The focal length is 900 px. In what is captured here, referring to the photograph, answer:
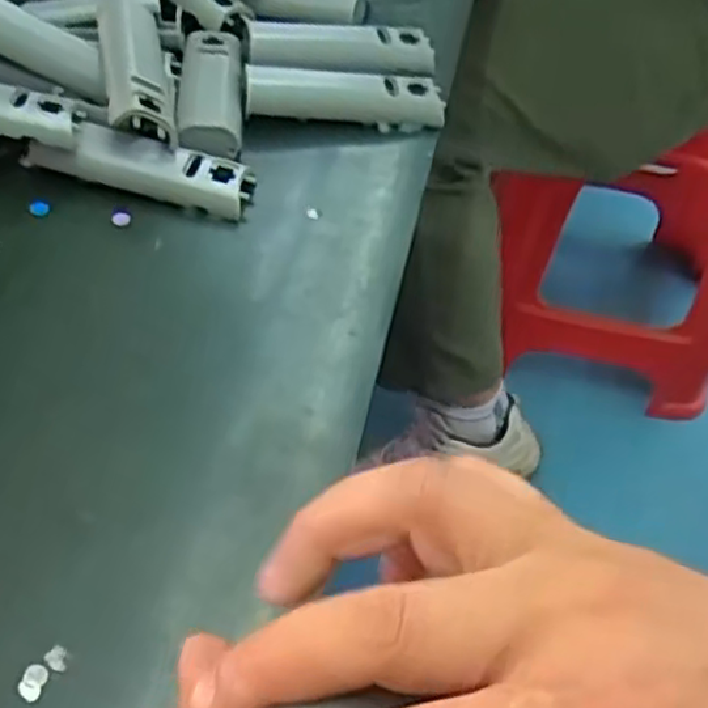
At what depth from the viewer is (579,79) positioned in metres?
0.99

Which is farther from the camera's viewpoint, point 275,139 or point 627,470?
point 627,470

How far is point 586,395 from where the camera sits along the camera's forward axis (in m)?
1.48

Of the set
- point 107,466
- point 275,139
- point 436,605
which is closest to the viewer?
point 436,605

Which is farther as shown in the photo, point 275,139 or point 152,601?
point 275,139

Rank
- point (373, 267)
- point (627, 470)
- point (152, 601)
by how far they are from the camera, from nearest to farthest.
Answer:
point (152, 601), point (373, 267), point (627, 470)

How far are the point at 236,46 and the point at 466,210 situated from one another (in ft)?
1.73

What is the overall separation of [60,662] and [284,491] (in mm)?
98

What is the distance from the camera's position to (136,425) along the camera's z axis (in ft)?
1.10

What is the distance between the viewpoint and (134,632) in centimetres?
28.3

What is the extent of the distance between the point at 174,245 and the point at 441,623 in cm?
27.3

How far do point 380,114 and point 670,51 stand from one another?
0.59m

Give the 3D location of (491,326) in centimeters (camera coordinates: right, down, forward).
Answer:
(16.5, -3.2, 112.3)

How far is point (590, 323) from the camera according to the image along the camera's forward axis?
53.35 inches

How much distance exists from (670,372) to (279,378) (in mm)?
1141

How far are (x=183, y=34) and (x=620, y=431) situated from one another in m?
1.12

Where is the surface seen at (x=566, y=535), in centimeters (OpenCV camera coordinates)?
(4.9, 4.2, 21.0)

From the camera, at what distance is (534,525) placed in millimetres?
208

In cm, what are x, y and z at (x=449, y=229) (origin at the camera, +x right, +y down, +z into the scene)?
(10.3, -13.4, 101.4)

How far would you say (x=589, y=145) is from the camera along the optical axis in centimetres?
102.2

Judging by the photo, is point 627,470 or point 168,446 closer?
point 168,446

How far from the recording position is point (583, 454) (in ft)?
4.70

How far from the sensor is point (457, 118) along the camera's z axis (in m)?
0.94
